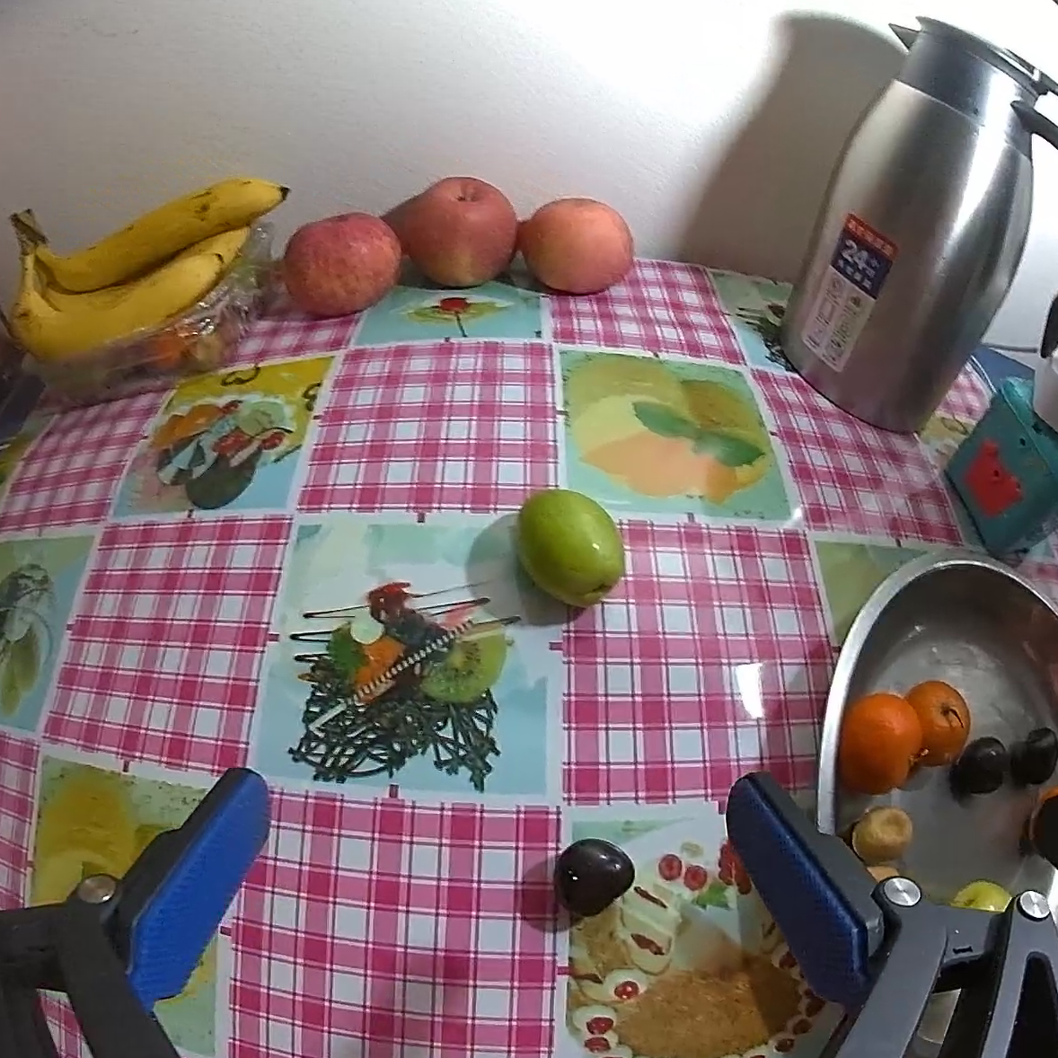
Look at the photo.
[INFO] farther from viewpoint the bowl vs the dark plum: The bowl.
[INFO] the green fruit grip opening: 5cm.
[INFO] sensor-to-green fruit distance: 20cm.
